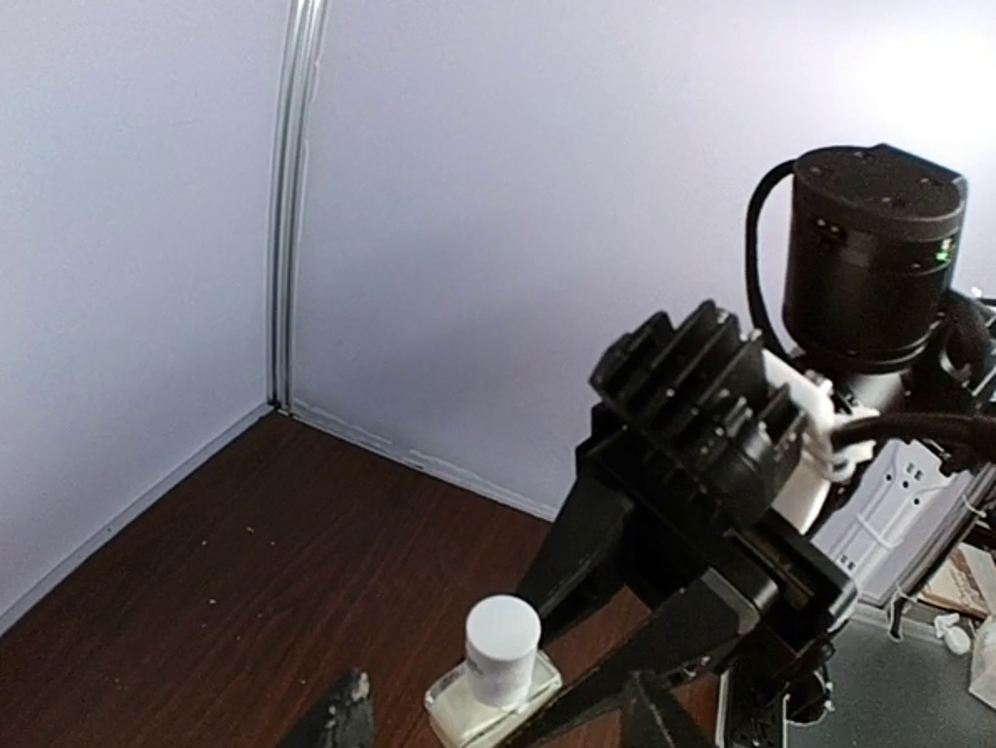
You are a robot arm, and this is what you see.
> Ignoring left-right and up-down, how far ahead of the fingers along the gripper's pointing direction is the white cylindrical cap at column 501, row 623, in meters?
Looks like 0.022 m.
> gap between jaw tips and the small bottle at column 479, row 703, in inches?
Roughly 1.7 in.
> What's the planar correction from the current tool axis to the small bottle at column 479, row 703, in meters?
Move 0.005 m to the left and 0.035 m down.
